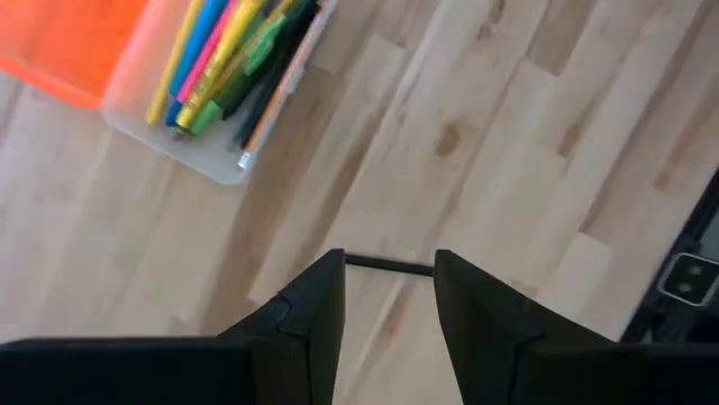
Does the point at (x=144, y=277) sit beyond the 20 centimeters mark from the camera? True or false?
True.
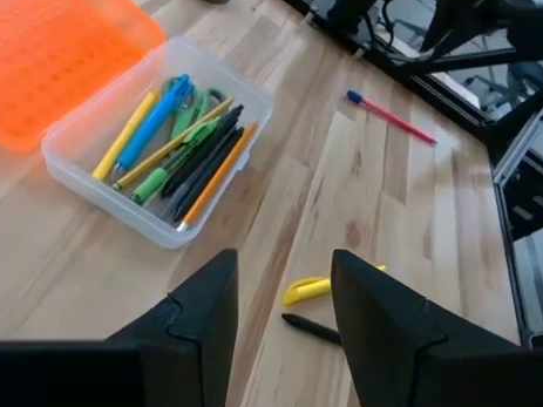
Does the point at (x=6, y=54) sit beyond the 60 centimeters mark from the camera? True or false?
False.
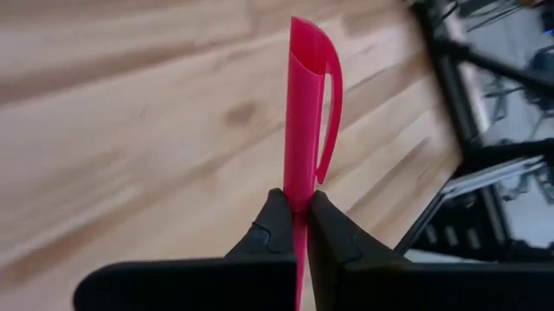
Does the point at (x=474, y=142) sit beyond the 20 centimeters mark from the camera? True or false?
True.
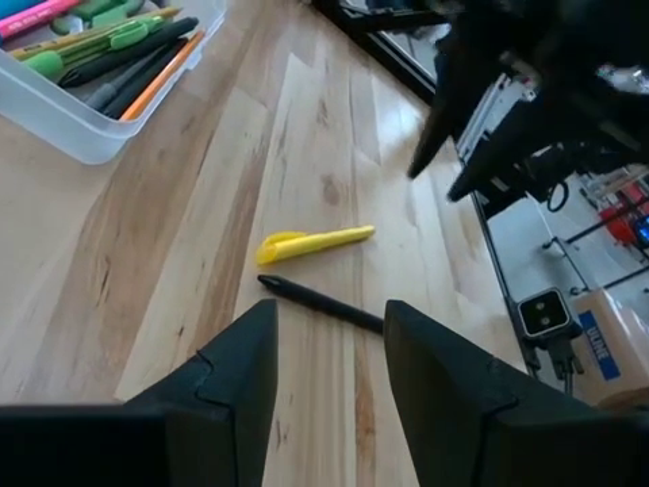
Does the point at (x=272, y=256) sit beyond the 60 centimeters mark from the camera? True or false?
False.
